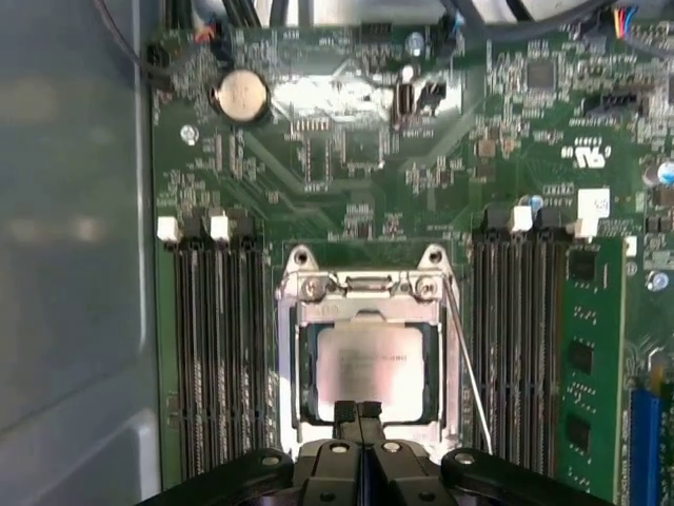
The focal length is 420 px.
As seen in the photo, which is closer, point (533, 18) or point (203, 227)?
point (203, 227)

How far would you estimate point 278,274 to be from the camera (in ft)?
0.575

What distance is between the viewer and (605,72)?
17.1 cm

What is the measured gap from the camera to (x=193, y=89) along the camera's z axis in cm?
17.4

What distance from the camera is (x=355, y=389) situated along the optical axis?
17.0cm

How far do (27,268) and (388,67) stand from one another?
14.6 cm

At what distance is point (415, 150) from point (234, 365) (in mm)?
118

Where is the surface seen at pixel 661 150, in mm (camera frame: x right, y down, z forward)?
(136, -45, 171)

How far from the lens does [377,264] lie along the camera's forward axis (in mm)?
175

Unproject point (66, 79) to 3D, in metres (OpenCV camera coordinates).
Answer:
(-0.081, -0.054, 0.125)

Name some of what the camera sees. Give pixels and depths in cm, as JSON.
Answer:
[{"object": "cpu cover", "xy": [363, 313], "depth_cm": 16.9}]

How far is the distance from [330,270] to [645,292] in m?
0.132

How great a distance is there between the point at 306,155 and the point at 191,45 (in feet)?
0.218

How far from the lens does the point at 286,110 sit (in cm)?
17.4

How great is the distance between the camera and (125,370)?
0.158m

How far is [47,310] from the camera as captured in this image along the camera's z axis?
11.7 centimetres
